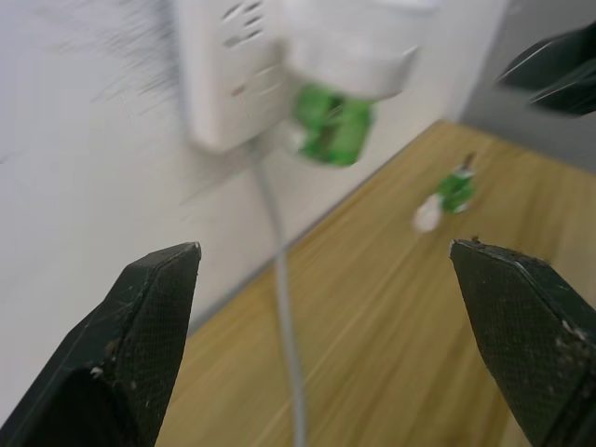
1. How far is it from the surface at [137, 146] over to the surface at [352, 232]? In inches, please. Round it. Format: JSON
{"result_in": 11}
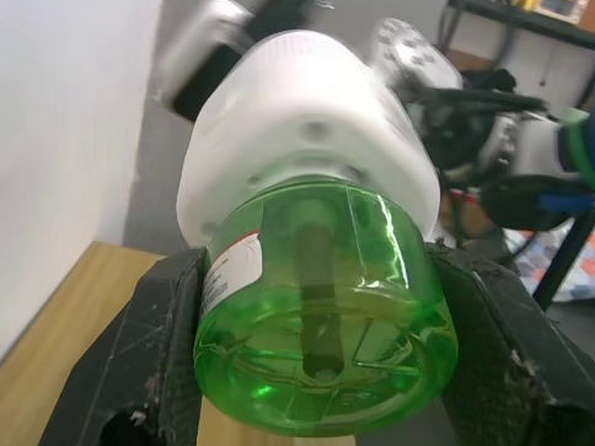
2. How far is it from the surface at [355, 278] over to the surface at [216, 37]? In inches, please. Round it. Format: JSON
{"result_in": 5}
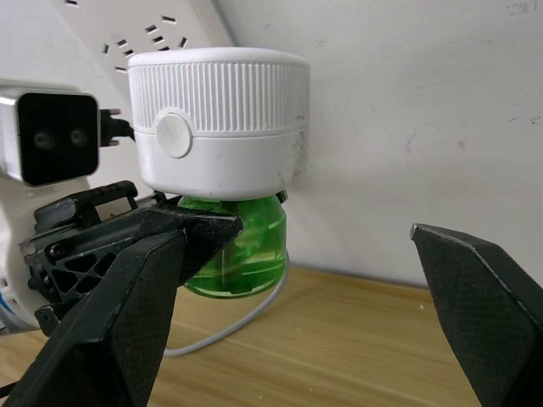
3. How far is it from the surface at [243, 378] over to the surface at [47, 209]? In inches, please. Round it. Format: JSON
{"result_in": 10}
